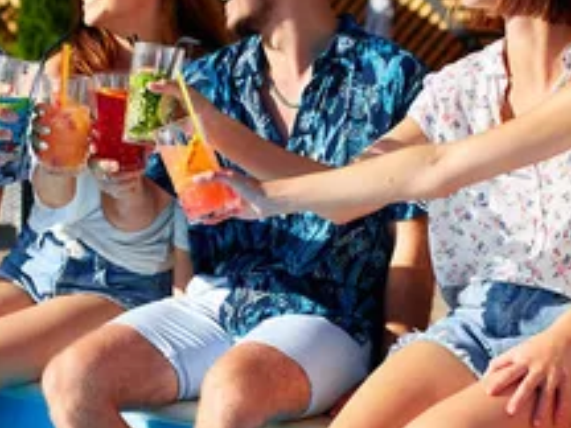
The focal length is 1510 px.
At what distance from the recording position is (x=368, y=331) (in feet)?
11.8

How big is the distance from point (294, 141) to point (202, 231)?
0.35 metres

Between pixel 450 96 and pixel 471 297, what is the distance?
43 cm

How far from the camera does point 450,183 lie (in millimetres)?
3014

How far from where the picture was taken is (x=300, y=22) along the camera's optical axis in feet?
11.9

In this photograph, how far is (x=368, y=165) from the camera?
3103 millimetres

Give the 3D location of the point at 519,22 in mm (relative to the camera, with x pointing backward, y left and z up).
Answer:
(-3218, -490, 399)

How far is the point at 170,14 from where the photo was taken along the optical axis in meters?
3.94

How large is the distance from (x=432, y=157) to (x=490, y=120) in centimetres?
26

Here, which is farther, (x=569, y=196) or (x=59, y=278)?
(x=59, y=278)

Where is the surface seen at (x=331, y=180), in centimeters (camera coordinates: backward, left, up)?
(-314, -10, 7)

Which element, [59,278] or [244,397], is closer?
[244,397]

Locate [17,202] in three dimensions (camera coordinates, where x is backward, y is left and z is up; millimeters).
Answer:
(-7422, 1320, 58)

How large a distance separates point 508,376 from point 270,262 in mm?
987

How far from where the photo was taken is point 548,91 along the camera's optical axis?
322 cm

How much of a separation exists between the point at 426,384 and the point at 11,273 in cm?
149

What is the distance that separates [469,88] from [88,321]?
1.13m

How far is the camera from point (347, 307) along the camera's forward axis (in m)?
3.56

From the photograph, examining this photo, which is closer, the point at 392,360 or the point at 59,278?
the point at 392,360

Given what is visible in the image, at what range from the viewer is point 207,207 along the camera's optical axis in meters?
3.02

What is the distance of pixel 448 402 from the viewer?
2.76 metres
